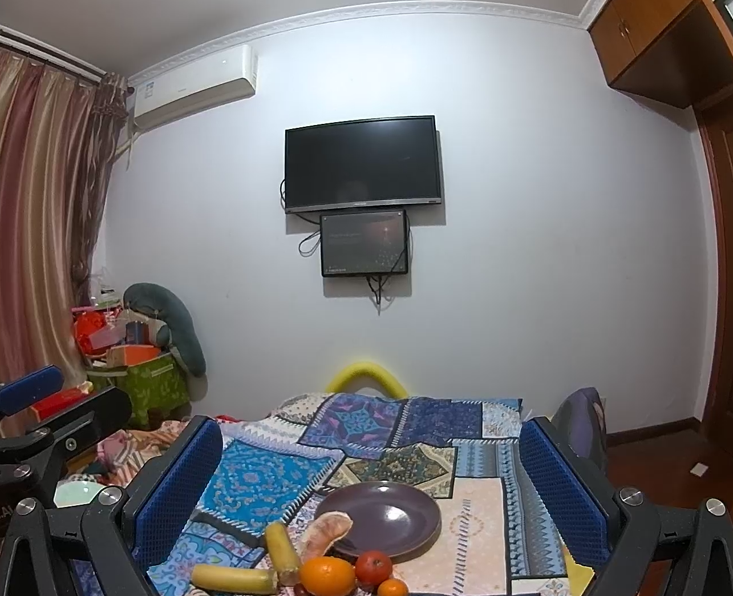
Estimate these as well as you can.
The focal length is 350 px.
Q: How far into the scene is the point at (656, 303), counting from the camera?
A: 143.3 cm.
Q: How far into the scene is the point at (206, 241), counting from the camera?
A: 174.8 cm.
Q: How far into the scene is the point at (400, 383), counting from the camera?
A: 165.4 cm.
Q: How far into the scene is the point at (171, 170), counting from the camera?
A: 176.7 cm.
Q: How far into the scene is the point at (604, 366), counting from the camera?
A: 150.2 cm.
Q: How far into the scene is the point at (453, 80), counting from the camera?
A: 151.9 cm.
